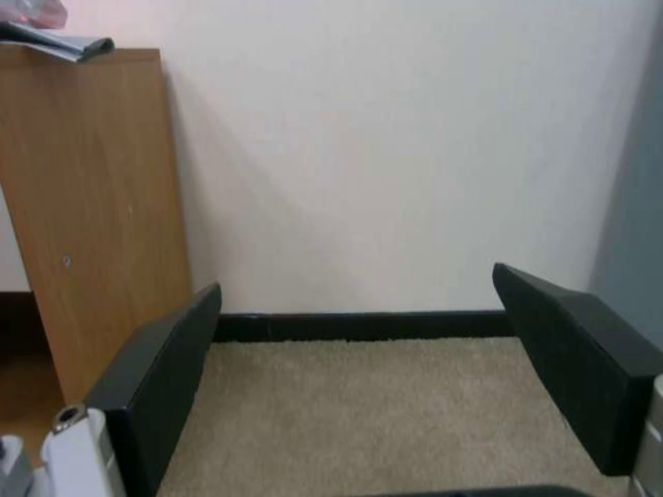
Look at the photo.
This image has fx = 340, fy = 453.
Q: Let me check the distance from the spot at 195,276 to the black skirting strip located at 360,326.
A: 355 millimetres.
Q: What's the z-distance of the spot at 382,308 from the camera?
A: 727 millimetres.
